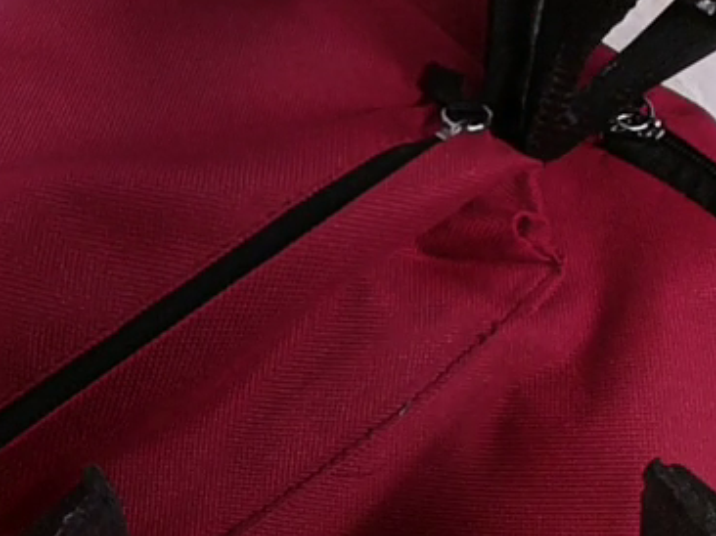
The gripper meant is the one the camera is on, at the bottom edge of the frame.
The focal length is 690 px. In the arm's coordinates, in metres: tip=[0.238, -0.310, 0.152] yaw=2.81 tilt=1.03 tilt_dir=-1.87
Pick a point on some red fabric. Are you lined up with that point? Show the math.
Red fabric: pixel (398, 439)
Where the gripper would land, going straight down: (395, 530)
Error right in the picture ≈ 0.002 m
Error up in the picture ≈ 0.020 m
Picture right, in the arm's axes = (cos(yaw), sin(yaw)) = (cos(2.81), sin(2.81)) = (-0.946, 0.326)
Picture up, in the arm's axes = (-sin(yaw), cos(yaw)) = (-0.326, -0.946)
Move = error right × picture right + error up × picture up = 0.002 × (-0.946, 0.326) + 0.020 × (-0.326, -0.946) = (-0.008, -0.018) m
Goal = tip + move = (0.238, -0.310) + (-0.008, -0.018) = (0.230, -0.328) m
Distance to move = √((-0.008)² + (-0.018)²) = 0.01970 m
Lined up (within 0.02 m)? 0.01970 < 0.02, so yes
